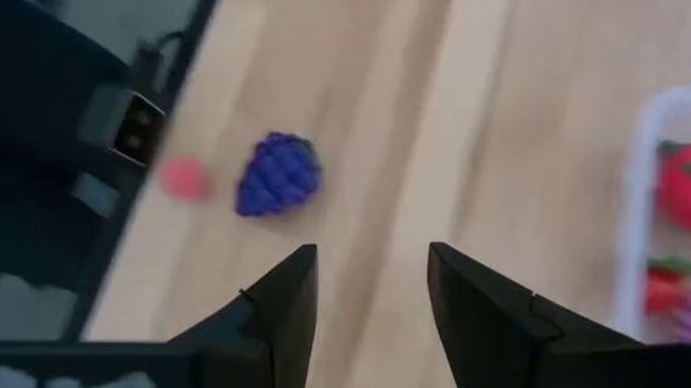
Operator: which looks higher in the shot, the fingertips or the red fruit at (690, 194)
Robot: the red fruit at (690, 194)
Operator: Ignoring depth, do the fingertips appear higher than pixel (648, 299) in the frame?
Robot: yes
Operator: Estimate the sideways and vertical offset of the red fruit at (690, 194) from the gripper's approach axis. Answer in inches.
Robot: 7.5 to the right, then 0.9 down
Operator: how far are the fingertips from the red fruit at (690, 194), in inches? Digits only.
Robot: 8.7
